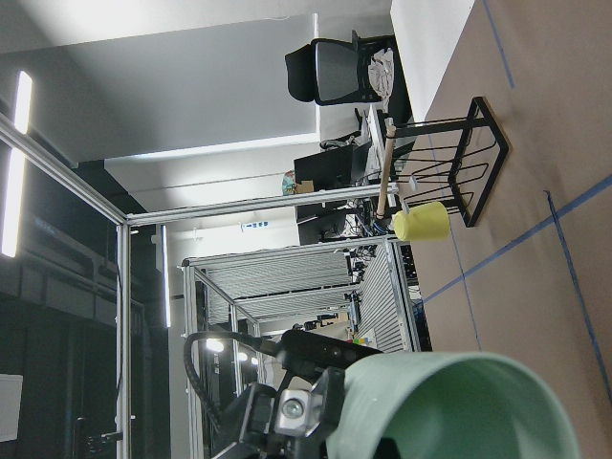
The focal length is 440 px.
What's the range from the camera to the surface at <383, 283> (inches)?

about 86 in

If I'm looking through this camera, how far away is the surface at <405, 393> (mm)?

about 182 mm

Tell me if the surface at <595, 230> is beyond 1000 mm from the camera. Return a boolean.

false

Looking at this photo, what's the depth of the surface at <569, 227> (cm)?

about 57 cm

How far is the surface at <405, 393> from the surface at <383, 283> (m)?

about 2.03 m

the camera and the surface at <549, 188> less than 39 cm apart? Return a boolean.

false

